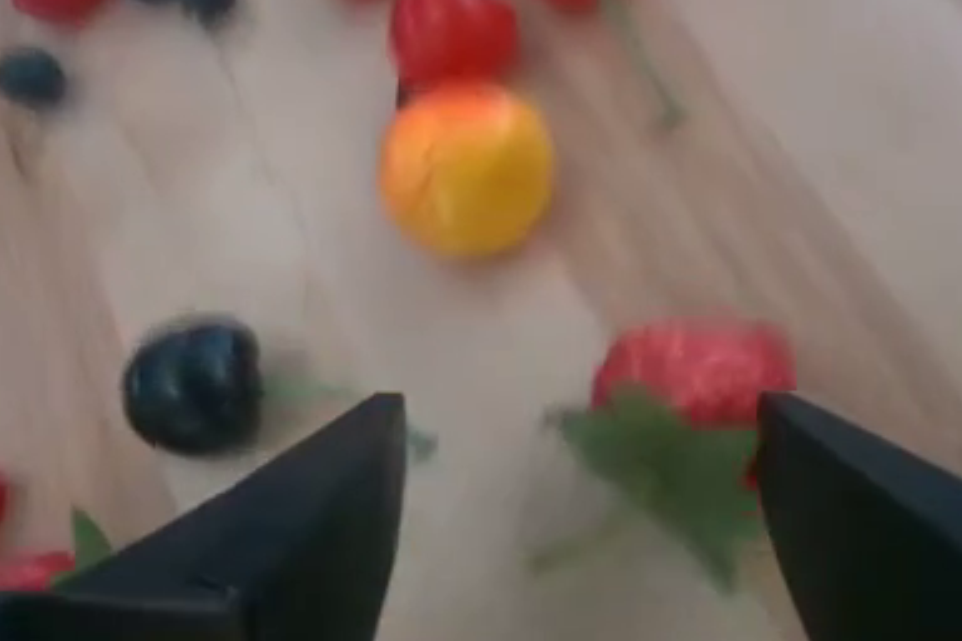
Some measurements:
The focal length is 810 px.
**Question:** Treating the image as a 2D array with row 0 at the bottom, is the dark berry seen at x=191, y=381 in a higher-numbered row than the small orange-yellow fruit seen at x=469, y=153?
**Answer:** no

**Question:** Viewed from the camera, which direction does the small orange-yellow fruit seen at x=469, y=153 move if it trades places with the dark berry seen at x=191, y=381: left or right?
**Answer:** left

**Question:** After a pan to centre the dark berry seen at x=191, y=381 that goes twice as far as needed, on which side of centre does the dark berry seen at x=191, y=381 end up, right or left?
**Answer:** right

